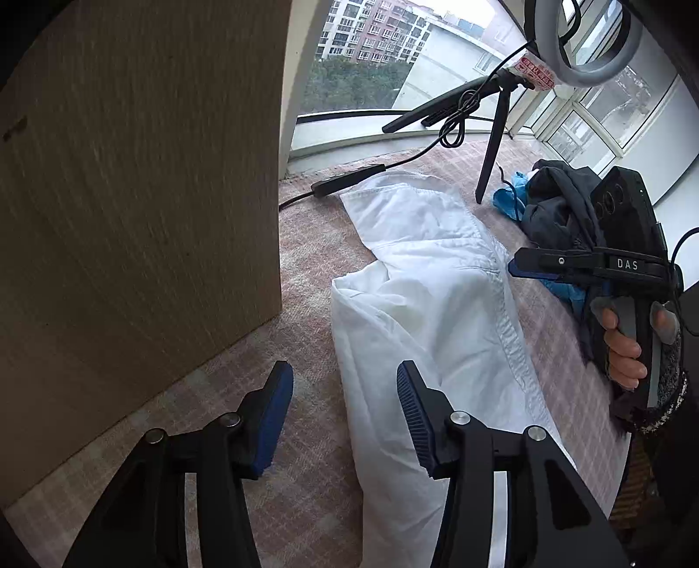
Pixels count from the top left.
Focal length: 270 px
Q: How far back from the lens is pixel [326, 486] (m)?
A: 0.131
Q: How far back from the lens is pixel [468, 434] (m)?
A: 0.066
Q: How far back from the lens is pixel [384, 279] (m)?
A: 0.187
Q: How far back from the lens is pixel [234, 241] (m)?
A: 0.103
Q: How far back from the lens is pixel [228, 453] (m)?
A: 0.061
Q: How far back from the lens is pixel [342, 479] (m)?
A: 0.135
